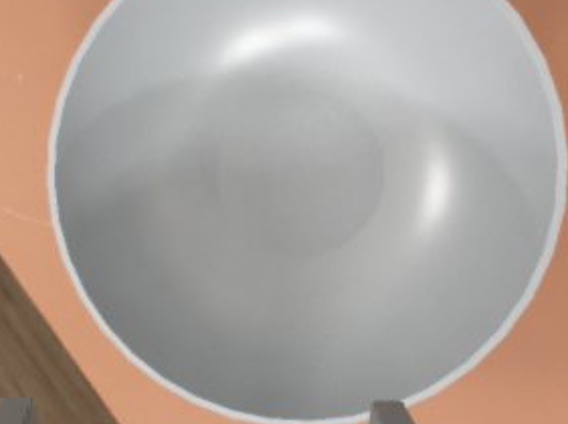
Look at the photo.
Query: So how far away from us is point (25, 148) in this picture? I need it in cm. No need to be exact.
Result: Around 32 centimeters.
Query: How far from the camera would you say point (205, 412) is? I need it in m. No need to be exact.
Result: Around 0.33 meters.
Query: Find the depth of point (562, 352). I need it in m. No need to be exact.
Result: Around 0.30 meters.
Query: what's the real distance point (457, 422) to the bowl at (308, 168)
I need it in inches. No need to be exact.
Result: Around 6 inches.
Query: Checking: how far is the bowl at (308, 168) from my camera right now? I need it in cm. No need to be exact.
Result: Around 30 centimeters.
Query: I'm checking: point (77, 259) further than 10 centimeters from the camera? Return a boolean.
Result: True
